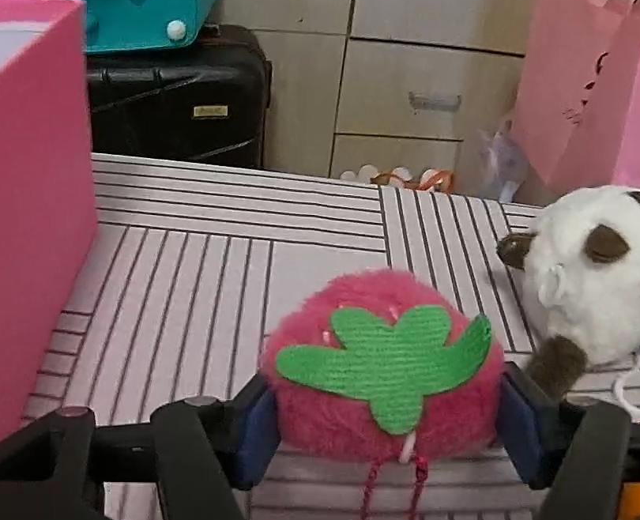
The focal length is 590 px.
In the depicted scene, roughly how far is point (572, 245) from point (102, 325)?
7.40 inches

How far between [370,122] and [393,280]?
93.8 centimetres

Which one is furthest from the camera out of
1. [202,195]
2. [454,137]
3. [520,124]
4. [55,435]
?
[454,137]

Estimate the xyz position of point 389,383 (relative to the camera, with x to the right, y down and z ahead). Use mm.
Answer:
(16, 29, 134)

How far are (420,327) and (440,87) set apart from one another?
3.139ft

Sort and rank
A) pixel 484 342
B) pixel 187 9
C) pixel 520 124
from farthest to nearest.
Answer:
1. pixel 520 124
2. pixel 187 9
3. pixel 484 342

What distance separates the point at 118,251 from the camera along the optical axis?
0.258 meters

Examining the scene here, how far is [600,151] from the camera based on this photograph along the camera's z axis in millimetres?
614

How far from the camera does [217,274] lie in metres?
0.255

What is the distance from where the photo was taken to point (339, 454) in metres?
0.136

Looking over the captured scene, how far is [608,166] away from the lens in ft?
1.954

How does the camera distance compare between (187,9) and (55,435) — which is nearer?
(55,435)

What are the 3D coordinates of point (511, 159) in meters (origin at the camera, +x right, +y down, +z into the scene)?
(0.321, -0.170, 0.947)

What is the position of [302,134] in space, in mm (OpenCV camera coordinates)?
(-34, -227, 1057)

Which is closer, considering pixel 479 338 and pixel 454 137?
pixel 479 338

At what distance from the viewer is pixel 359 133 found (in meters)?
1.068

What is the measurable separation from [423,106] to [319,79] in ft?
0.661

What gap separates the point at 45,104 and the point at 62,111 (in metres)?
0.017

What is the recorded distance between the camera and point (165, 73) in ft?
2.411

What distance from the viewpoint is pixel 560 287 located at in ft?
0.695

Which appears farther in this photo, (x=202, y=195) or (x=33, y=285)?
(x=202, y=195)

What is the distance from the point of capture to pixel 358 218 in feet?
0.984

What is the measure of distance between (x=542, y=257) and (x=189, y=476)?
0.181 m
